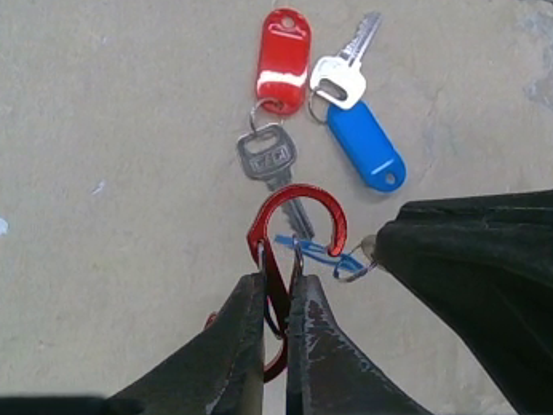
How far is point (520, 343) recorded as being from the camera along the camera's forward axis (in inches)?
4.91

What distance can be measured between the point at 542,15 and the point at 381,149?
134 mm

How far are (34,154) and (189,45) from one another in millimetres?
76

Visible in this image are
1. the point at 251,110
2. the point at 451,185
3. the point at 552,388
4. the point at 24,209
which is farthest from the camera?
the point at 451,185

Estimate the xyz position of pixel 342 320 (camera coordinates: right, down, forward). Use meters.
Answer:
(0.029, 0.049, 0.273)

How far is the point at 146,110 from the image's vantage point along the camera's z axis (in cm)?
25.3

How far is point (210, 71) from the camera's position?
26.3 cm

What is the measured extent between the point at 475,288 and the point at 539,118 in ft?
0.734

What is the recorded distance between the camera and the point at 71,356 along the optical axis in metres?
0.238

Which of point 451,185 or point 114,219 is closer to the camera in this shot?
point 114,219

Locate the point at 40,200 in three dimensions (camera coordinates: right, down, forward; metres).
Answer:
(-0.088, -0.003, 0.238)

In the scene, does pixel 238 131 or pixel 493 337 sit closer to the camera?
pixel 493 337

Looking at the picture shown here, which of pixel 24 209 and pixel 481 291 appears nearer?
pixel 481 291

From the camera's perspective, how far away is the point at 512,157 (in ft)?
1.015

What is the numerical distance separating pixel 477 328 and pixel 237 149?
0.498ft

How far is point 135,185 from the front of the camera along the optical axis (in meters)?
0.250

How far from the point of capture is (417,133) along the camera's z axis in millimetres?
292

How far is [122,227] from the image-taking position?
0.247m

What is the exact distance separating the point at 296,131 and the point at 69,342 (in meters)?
0.125

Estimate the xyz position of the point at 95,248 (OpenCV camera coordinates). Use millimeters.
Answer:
(-69, 15, 243)

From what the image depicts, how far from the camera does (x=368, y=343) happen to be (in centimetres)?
27.6

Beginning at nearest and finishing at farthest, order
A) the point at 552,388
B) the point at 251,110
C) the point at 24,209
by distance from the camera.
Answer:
the point at 552,388 < the point at 24,209 < the point at 251,110

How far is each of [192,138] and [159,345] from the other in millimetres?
84
